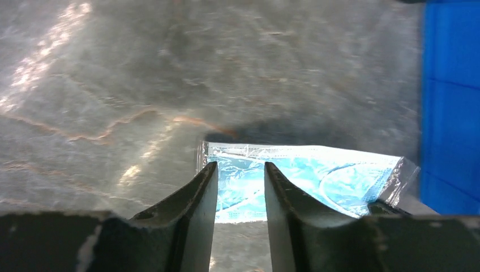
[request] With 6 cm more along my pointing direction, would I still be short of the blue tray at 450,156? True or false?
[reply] True
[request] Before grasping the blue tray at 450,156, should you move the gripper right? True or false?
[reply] True
